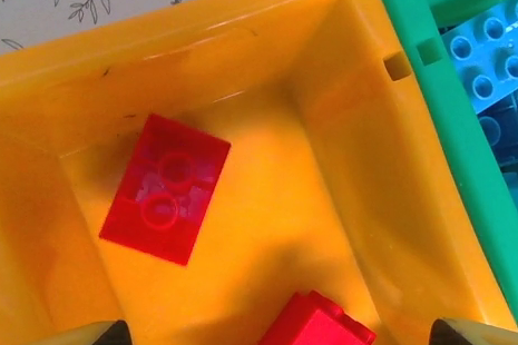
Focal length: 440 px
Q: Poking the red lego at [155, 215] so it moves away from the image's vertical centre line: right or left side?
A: right
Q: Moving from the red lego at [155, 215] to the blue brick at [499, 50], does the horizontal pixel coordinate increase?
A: yes
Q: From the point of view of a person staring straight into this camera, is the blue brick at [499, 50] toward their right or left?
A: left
